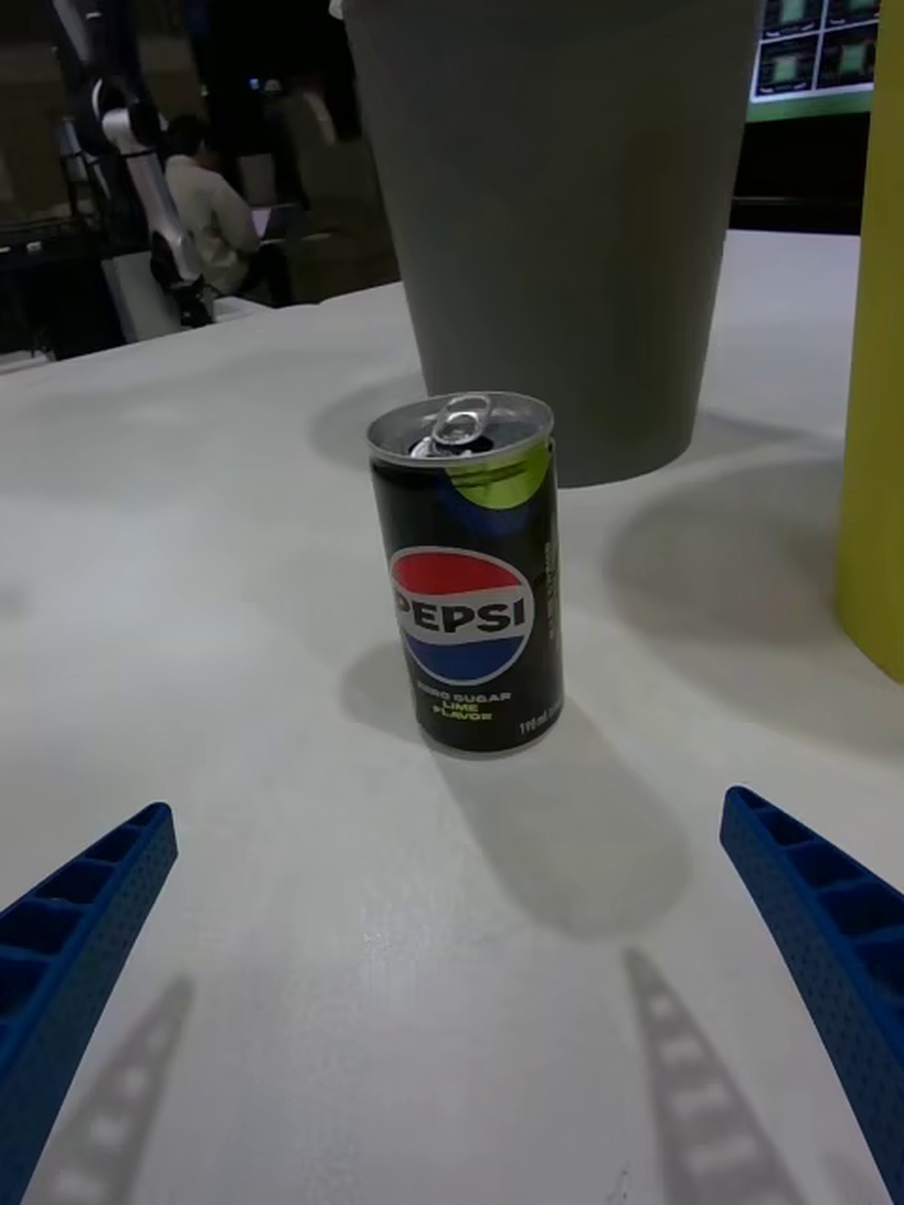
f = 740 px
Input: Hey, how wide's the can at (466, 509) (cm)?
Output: The can at (466, 509) measures 4.9 cm across.
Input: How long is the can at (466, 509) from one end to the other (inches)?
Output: At its longest, the can at (466, 509) measures roughly 4.3 in.
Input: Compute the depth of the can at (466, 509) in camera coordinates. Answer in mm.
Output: In camera coordinates, the can at (466, 509) has a depth of 190 mm.
